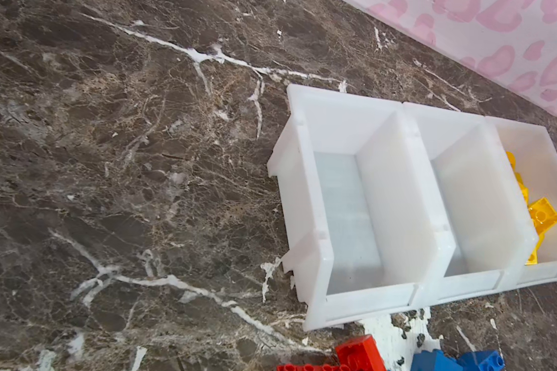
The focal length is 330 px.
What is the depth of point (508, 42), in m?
0.558
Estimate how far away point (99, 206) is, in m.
0.254
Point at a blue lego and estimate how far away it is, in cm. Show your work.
Pixel: (436, 367)
Edge pixels: (411, 367), (462, 370)
Span in the image = sqrt((462 - 411)^2 + (370 - 367)^2) = 51 px
Real span: about 4.5 cm
Distance = focal length * real span / span in the image = 330 * 4.5 / 51 = 29.1 cm
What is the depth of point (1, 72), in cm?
25.7
